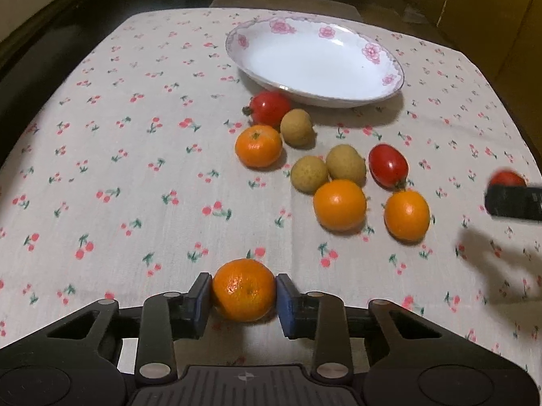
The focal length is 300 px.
Using the wrist camera's axes, express the position of the small red tomato seen at x=388, y=166 relative to the mandarin seen at x=258, y=145 as left/right, up/down and forward/back distances. No need to be exact.
10 cm right, 1 cm down and 0 cm back
Is a gripper opening of 1.4 cm wide enough to fit around the mandarin? Return a boolean.
false
If the robot picked up the white floral plate seen at x=323, y=63 and carried it over to the small red tomato seen at x=388, y=166, would it move up or down in the image?
down
